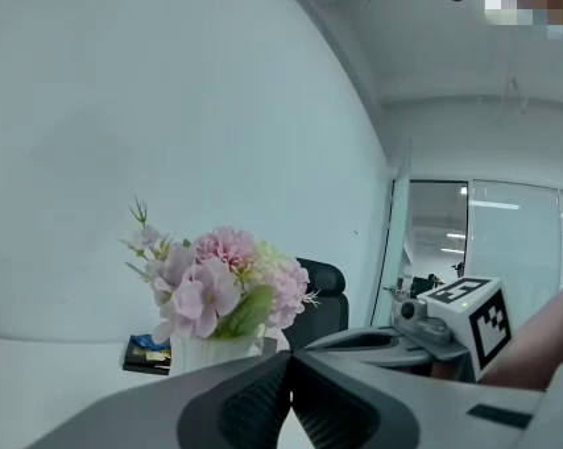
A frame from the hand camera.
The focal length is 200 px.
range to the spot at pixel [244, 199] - 68 centimeters
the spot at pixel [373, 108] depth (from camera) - 215 centimeters
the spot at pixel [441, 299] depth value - 15 centimeters
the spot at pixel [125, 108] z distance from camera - 39 centimeters
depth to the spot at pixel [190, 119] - 52 centimeters
